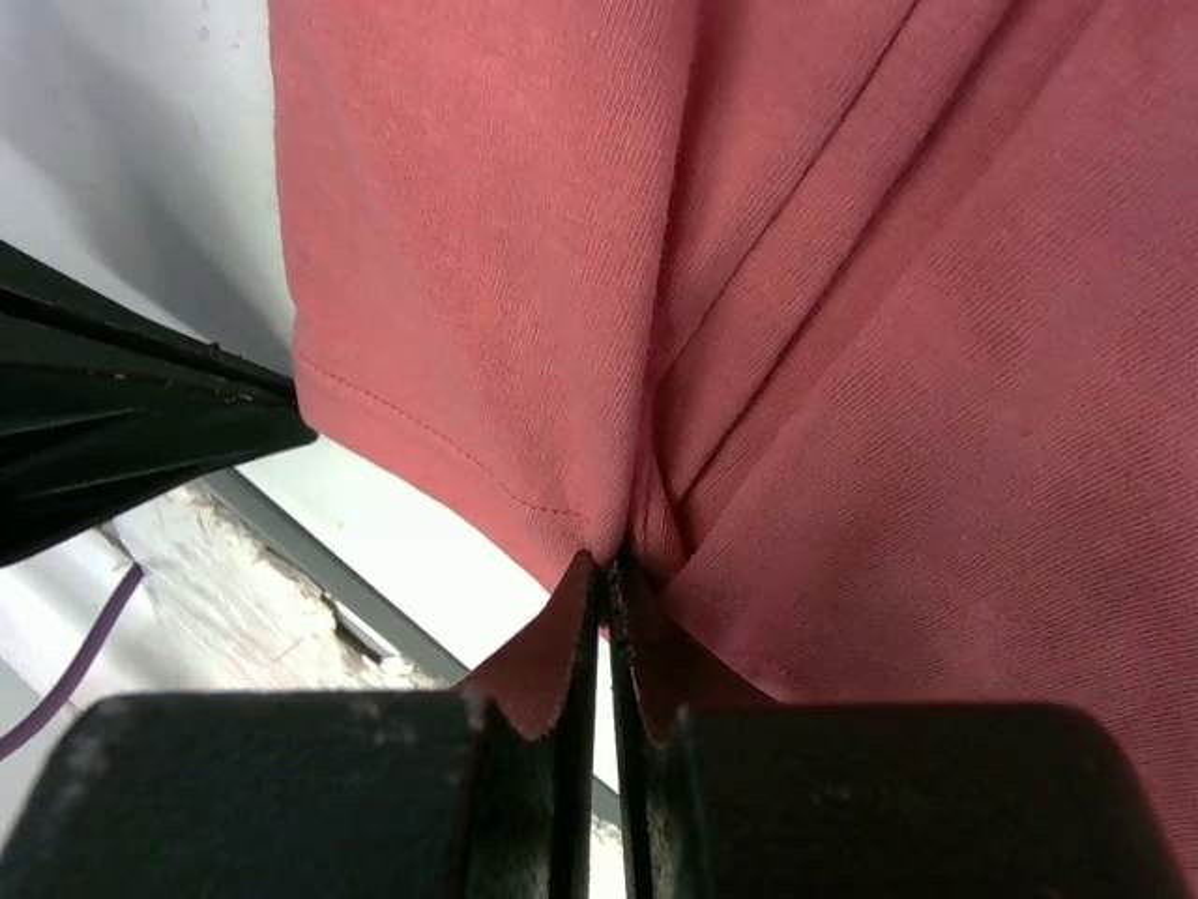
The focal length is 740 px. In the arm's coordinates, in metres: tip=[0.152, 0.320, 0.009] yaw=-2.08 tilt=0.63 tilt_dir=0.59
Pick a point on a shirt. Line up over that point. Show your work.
Shirt: pixel (899, 375)
Going straight down, the gripper lands at: (607, 549)
Offset right in the image ≈ 0.047 m
Offset up in the image ≈ 0.055 m
Image right, in the arm's axes = (cos(yaw), sin(yaw)) = (cos(-2.08), sin(-2.08)) = (-0.487, -0.873)
Image up, in the arm's axes = (-sin(yaw), cos(yaw)) = (0.873, -0.487)
Move = offset right · image right + offset up · image up = 0.047 · (-0.487, -0.873) + 0.055 · (0.873, -0.487) = (0.025, -0.068) m
New position = tip + move = (0.152, 0.320) + (0.025, -0.068) = (0.177, 0.252) m
Length of the move = √(0.025² + (-0.068)²) = 0.072 m
Lined up before the move (within 0.02 m)? 0.072 ≥ 0.02, so no
